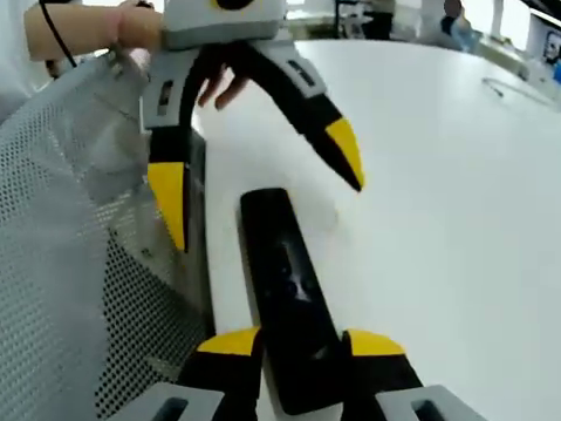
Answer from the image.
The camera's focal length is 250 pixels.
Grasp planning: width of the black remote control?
35 mm.
